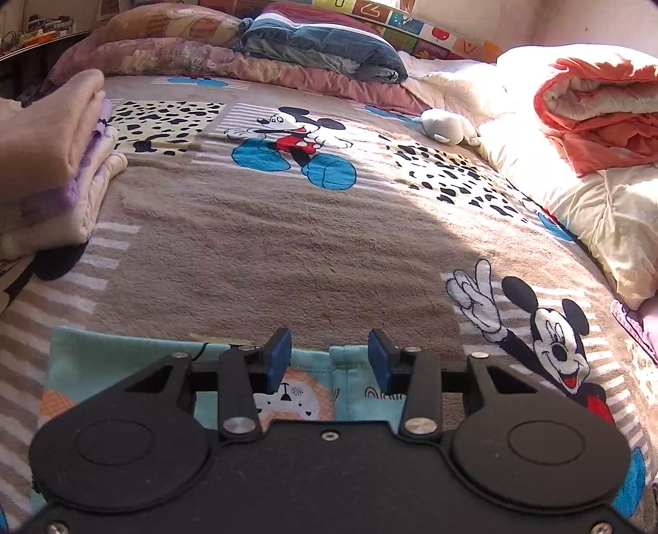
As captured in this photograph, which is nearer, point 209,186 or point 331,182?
point 209,186

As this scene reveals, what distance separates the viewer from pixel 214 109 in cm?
55.0

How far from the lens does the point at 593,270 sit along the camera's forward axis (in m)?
0.442

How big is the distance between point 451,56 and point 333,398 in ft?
5.216

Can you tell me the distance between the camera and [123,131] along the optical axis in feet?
1.331

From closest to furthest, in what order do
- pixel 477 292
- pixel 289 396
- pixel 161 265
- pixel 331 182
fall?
pixel 289 396, pixel 161 265, pixel 477 292, pixel 331 182

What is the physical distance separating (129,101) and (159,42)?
16.90 inches

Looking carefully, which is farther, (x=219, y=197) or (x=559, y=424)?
(x=219, y=197)

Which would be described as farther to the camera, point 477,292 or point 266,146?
point 266,146

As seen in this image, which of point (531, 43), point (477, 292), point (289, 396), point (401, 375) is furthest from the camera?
point (531, 43)

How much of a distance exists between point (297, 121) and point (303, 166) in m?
0.220

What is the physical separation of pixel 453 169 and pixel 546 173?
0.242 metres

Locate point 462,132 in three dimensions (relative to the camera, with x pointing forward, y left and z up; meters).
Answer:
(0.733, -0.362, 0.365)

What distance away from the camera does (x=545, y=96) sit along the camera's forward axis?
1.549 feet

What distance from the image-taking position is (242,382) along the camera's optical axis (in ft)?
0.253

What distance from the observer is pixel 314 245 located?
0.967 feet

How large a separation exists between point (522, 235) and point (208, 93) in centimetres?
75.3

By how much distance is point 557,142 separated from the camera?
0.537m

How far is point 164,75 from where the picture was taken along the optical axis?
2.402ft

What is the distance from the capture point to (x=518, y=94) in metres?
0.635

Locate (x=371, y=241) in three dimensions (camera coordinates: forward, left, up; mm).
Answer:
(320, -43, 24)

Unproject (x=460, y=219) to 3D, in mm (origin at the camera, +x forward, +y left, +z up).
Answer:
(421, -191, 68)

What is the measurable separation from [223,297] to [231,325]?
0.027 m
